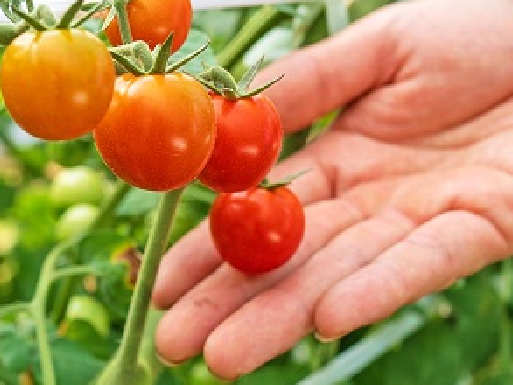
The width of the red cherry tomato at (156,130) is 3.7 centimeters.
